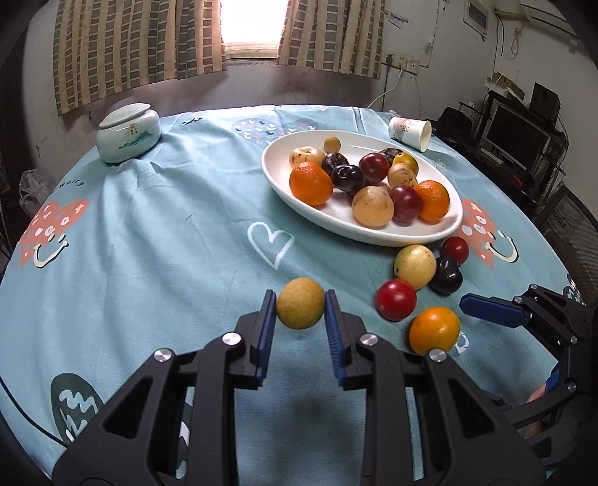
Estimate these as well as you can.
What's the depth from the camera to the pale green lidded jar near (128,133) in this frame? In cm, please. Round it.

28 cm

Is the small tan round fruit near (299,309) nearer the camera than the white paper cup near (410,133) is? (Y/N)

Y

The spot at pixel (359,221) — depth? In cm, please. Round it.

22 cm

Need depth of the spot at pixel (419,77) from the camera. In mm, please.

915 mm

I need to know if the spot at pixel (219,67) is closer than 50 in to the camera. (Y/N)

Y

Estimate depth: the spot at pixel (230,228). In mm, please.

208 mm

